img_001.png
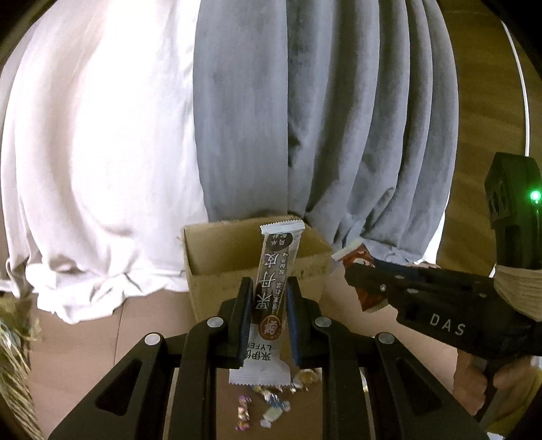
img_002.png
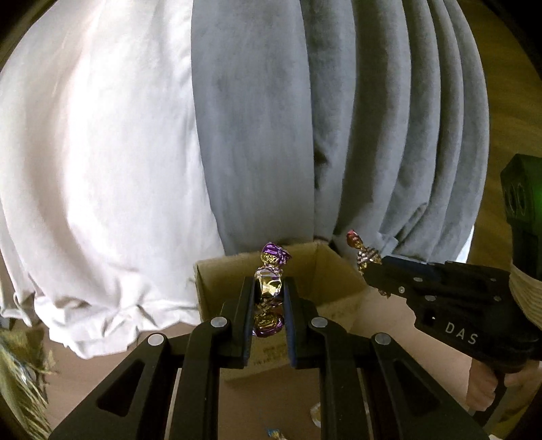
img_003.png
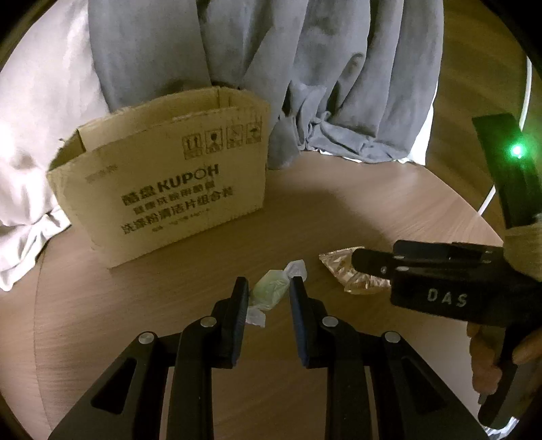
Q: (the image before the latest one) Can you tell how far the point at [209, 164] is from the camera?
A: 296 mm
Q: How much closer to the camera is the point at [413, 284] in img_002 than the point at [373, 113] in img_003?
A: 247 mm
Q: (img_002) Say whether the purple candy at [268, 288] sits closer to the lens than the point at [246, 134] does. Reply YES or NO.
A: YES
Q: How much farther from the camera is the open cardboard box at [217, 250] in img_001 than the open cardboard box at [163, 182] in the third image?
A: 224 mm
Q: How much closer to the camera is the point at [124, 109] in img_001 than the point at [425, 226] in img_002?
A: 196 mm
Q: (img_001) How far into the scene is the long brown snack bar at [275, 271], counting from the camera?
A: 121 mm
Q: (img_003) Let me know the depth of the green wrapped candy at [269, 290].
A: 122 mm
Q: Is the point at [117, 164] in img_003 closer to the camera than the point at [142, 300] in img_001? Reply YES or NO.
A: YES
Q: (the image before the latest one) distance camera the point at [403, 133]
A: 242 mm
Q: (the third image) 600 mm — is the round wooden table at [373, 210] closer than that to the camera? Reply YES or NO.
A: YES
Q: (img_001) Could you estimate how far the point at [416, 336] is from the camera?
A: 310 mm
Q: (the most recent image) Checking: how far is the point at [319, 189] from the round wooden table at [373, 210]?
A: 97 mm
